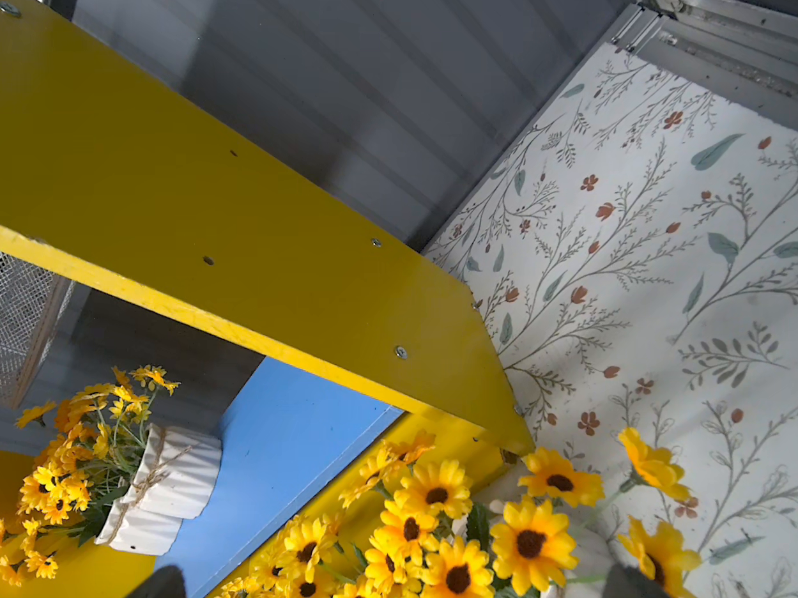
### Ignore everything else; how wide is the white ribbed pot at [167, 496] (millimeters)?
Looks like 81 mm.

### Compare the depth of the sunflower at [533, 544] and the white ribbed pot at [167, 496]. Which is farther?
The white ribbed pot lies farther out.

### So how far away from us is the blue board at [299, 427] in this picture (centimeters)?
Estimated at 37.7 cm.

